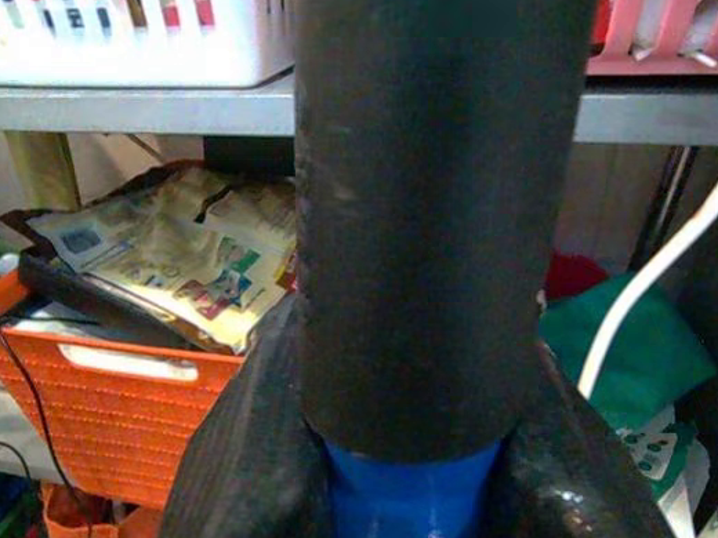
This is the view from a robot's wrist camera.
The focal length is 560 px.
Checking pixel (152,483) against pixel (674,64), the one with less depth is pixel (674,64).
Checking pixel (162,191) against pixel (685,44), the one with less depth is pixel (685,44).
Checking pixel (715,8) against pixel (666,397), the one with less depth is pixel (715,8).
